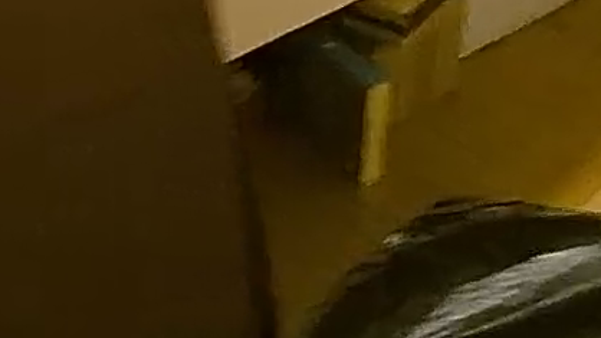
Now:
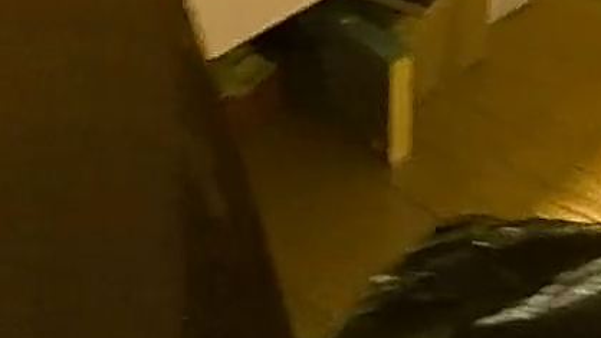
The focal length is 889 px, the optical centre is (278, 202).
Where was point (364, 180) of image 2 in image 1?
[337, 196]
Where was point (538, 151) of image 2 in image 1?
[503, 178]
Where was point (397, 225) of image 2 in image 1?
[368, 233]
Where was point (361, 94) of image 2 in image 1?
[340, 115]
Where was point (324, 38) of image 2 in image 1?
[306, 61]
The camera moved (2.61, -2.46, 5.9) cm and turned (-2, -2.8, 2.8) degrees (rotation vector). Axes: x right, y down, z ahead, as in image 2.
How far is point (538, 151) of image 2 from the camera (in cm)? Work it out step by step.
Same point in image 1: (503, 178)
Lens distortion: too large to triangulate
Depth ≈ 108.1 cm
